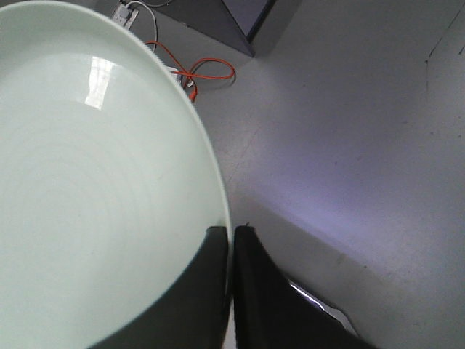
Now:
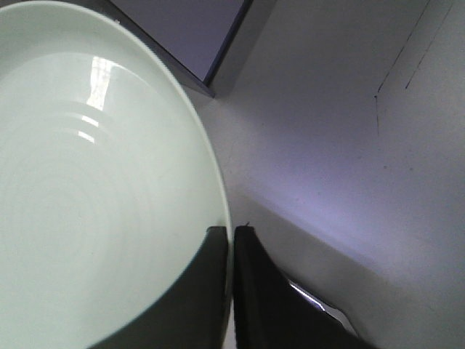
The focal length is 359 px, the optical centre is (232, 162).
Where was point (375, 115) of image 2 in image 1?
[425, 80]
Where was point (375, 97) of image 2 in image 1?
[426, 61]
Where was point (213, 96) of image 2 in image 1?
[253, 55]
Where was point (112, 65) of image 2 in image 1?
moved
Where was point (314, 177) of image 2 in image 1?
[357, 139]
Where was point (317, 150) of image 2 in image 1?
[361, 112]
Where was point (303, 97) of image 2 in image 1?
[350, 59]
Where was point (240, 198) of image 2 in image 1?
[277, 159]
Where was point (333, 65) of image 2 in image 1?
[383, 27]
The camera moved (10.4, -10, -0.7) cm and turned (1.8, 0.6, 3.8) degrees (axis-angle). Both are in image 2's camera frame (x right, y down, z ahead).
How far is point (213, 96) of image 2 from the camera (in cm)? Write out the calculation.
Same point in image 1: (253, 55)
Lens distortion: small
Corrected for the turn = (253, 55) rotated by (-1.8, -0.6, -3.8) degrees = (242, 66)
Shift in y = 66 - 96 = -30 px
Pixels from centre = 66 - 162 = -96 px
Depth = (focal length × move down - pixels from centre × move ahead) / shift = (359 × (-10) - (-96) × (-0.7)) / (-30) = (-3590 - 67.2) / (-30) = -3657.2 / (-30) = 121.9 cm
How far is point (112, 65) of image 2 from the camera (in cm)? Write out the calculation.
Same point in image 1: it moved, so can't triangulate
Depth by eye ≈ 15.0 cm
